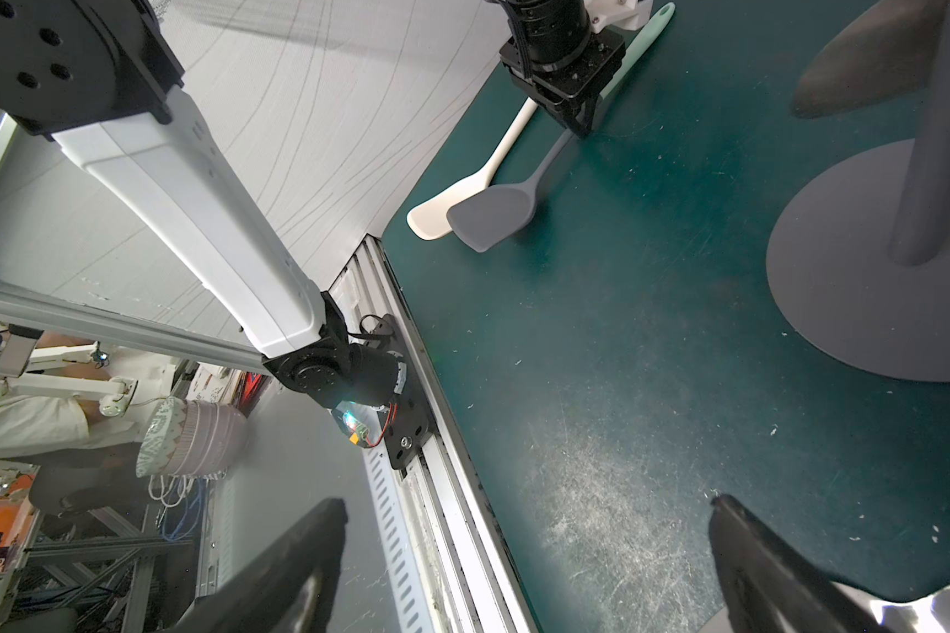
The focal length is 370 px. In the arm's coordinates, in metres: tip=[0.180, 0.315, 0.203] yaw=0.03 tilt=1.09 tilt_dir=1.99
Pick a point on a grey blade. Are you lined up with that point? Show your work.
Grey blade: at (875, 64)
Where the gripper would land if it went straight down: (705, 524)
Offset right in the picture ≈ 0.128 m
Offset up in the picture ≈ 0.156 m
Picture right, in the arm's axes = (cos(yaw), sin(yaw)) = (cos(0.03), sin(0.03)) = (1.000, 0.030)
Picture up, in the arm's axes = (-sin(yaw), cos(yaw)) = (-0.030, 1.000)
Move = offset right × picture right + offset up × picture up = 0.128 × (1.000, 0.030) + 0.156 × (-0.030, 1.000) = (0.123, 0.160) m
Target = tip + move = (0.180, 0.315) + (0.123, 0.160) = (0.303, 0.475) m
Distance to move = √(0.123² + 0.160²) = 0.202 m
Lined up (within 0.02 m)? 0.202 ≥ 0.02, so no
